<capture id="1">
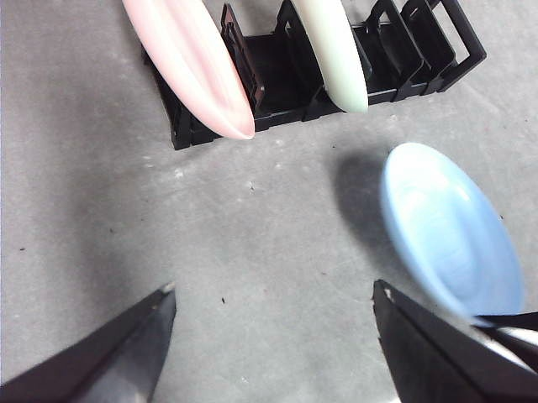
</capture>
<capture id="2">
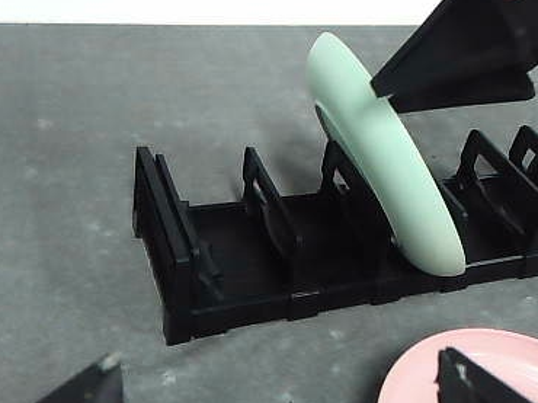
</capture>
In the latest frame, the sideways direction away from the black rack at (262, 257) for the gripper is right.
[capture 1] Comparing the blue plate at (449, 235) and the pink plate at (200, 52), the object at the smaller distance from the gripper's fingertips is the pink plate.
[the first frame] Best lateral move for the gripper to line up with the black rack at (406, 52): right.
